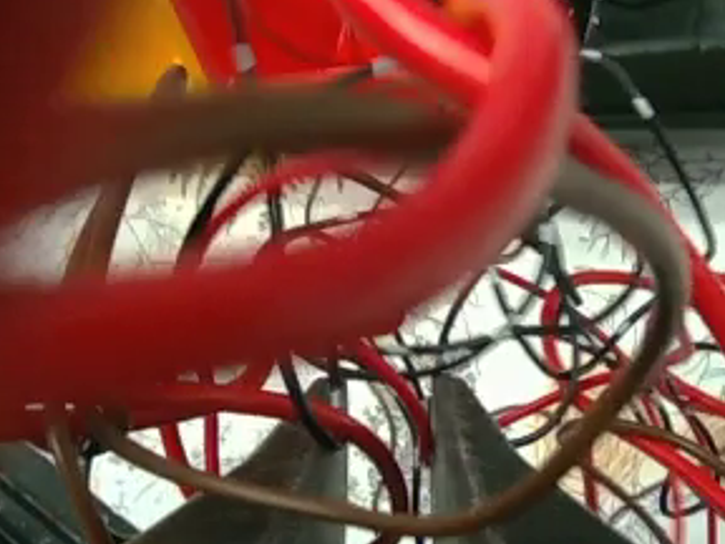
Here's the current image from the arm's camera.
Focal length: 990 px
1. Tell me how far into the scene the surface at (497, 401) sits, measured from the camera. Report lengths in inches. Digits only.
12.2
2. How far off is the surface at (610, 457) from whoever took this picture? Report lengths in inches. Digits only.
10.9
3. Relative to the surface at (716, 426), how far back does the surface at (26, 532) sit? Report lengths in inches. Digits only.
8.6
4. depth from camera for the surface at (539, 371)
Report lengths in inches. Digits only.
11.8
5. Estimate the distance between the camera and the surface at (466, 406). Report lengths in inches. Digits only.
5.0
6. Calculate the distance from the surface at (660, 404) to the surface at (26, 532). Report lengths in inches. Digits only.
13.0
7. From the surface at (539, 371), how far is the surface at (466, 406)? Report lengths in inches. Digits only.
7.0
8. What's the range from the camera to the surface at (660, 404)? Report lengths in inches. Digits only.
10.5
